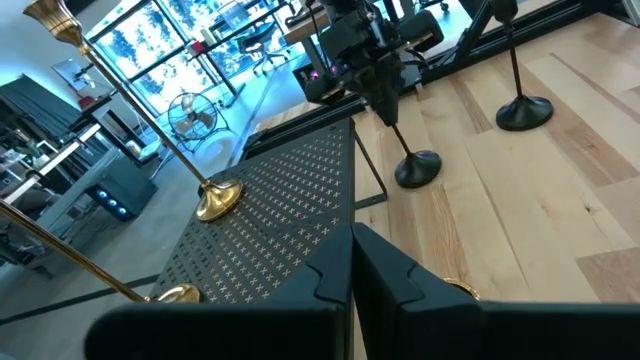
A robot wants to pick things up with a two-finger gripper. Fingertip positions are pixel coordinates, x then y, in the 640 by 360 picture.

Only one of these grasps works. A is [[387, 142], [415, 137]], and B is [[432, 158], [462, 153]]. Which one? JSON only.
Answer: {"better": "A", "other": "finger_hits_object"}

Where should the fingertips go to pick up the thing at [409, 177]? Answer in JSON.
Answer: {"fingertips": [[401, 153], [408, 126]]}

